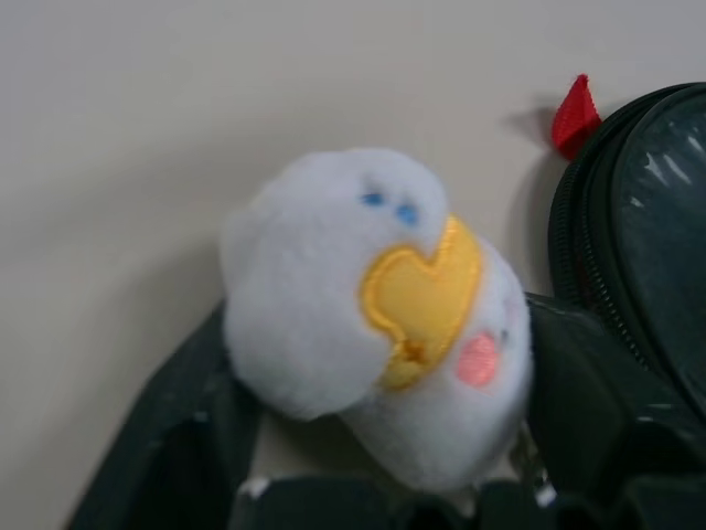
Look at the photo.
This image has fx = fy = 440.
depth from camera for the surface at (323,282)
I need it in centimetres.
about 6.7 centimetres
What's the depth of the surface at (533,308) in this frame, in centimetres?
about 9.0 centimetres
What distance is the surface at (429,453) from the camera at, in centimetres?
about 7.5 centimetres
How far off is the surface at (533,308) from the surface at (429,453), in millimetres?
about 37 millimetres
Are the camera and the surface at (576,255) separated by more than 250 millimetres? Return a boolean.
false
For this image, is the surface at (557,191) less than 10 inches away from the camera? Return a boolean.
true
